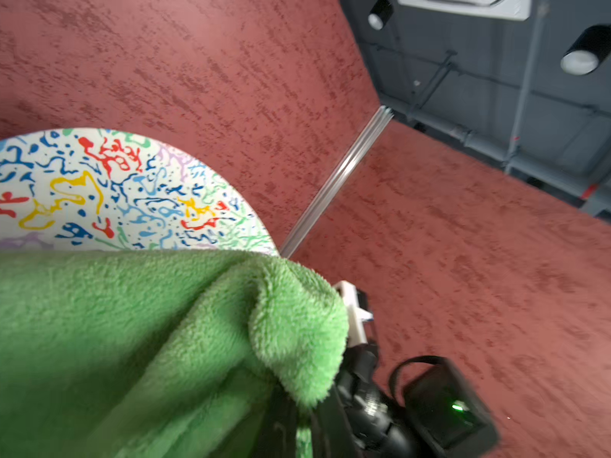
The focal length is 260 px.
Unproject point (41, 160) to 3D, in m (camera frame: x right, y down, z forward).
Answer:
(-0.166, -0.040, 0.159)

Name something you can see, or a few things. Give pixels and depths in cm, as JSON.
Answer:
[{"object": "fluffy green cloth", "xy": [139, 337], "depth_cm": 7.7}]

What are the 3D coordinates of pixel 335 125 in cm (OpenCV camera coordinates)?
(7.9, -26.3, 69.4)

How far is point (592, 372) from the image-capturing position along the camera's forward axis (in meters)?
0.46

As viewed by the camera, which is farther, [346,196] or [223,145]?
[346,196]

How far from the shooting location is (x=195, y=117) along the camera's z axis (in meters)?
0.46

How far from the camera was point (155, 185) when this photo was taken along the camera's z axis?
20.9cm

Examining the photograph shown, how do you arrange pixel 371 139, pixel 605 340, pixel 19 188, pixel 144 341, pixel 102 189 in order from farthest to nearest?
pixel 371 139
pixel 605 340
pixel 102 189
pixel 19 188
pixel 144 341

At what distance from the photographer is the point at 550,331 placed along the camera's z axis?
0.50 metres

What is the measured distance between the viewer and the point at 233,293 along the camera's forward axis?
0.253ft

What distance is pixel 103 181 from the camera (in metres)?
0.18

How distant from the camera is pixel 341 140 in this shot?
2.458 ft

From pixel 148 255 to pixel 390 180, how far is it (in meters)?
0.74

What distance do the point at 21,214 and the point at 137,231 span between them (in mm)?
64

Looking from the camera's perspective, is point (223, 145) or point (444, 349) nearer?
point (223, 145)

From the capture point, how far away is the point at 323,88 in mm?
602

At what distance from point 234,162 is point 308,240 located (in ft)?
1.20

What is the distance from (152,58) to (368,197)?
23.14 inches
